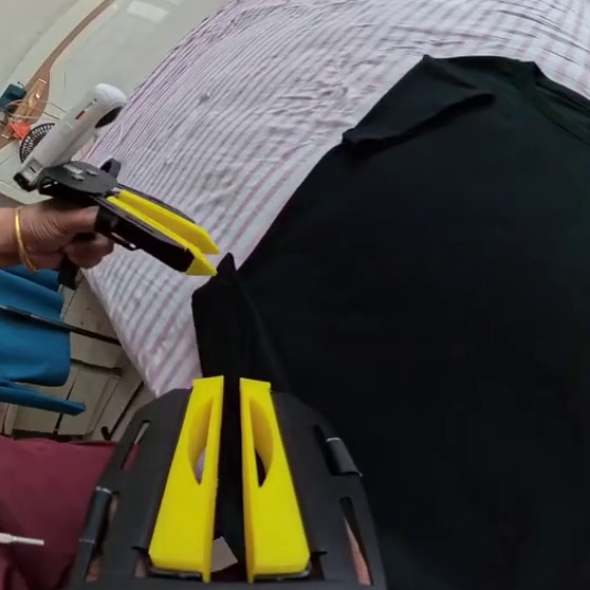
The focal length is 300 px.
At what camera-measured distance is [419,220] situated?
10.65 inches

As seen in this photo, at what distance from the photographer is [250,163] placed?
0.457 meters

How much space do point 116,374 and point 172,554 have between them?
62.79 inches

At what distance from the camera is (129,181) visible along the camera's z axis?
0.711 m

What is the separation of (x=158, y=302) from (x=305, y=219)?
0.819 feet

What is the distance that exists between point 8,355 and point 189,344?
693mm

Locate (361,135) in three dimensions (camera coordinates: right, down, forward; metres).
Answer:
(0.082, -0.189, 0.338)

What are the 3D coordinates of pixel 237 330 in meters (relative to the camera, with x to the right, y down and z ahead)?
(-0.061, 0.037, 0.314)

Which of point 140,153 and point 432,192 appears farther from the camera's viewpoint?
point 140,153

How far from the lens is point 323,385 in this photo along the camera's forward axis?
0.804 feet

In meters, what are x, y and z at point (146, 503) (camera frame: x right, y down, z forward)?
(-0.034, 0.048, 0.052)

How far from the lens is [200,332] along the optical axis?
13.33 inches

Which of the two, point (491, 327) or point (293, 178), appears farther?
point (293, 178)

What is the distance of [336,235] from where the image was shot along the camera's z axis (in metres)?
0.307

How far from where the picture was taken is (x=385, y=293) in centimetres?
25.7

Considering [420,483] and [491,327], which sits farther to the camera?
[491,327]

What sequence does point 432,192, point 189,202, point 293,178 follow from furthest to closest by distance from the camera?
point 189,202 > point 293,178 > point 432,192

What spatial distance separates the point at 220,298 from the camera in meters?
0.344

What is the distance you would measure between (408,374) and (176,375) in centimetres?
27.3

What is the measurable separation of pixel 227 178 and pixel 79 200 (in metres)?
0.291

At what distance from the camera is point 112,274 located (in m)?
0.554

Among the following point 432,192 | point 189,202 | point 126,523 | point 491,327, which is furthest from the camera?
point 189,202

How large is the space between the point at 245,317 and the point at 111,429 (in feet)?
4.834
